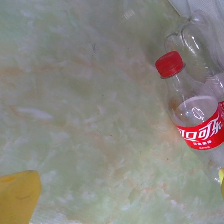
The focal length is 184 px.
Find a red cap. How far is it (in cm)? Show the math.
Location: (169, 64)
Edges: (157, 71), (181, 58)
Apparent span = sqrt((181 - 157)^2 + (71 - 58)^2) = 27 px
Physical span ≈ 3.0 cm
Distance from the camera = focal length * physical span / apparent span = 184 * 3.0 / 27 = 20.4 cm
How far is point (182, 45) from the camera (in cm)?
21.7
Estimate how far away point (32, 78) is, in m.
0.163
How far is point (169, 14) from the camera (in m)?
0.254
